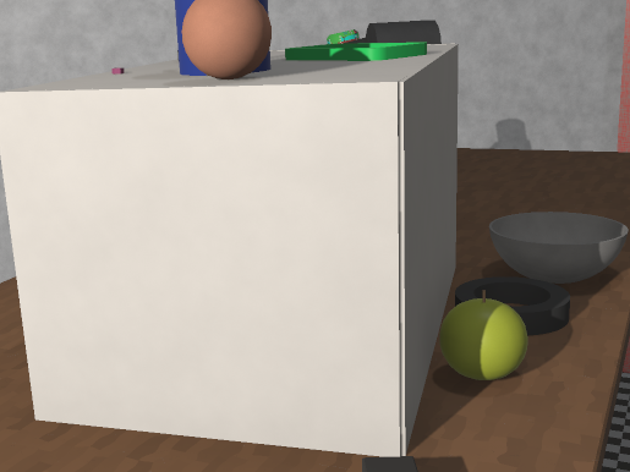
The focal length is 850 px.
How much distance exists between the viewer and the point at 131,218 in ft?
2.04

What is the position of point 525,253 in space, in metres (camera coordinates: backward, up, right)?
(-0.963, -0.020, 0.232)

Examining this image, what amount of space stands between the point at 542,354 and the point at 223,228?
1.165 ft

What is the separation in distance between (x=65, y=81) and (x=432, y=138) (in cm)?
31.6

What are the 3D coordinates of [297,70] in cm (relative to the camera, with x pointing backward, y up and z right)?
(-70.2, 13.6, -1.4)

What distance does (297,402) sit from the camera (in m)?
0.63

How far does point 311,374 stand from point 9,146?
28.4cm

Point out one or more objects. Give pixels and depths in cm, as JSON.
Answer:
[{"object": "bowl", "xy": [555, 256], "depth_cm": 94.7}, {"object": "ball", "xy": [226, 33], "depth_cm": 59.8}, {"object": "tray", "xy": [356, 53], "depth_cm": 78.1}]

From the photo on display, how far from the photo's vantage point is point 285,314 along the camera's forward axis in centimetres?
61.3

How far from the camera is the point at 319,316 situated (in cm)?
60.7

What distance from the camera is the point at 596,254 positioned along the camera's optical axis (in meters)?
0.95

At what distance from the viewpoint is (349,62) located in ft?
2.49

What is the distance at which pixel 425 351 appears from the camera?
2.421 feet

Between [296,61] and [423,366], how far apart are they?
12.17 inches

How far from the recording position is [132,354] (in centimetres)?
65.2
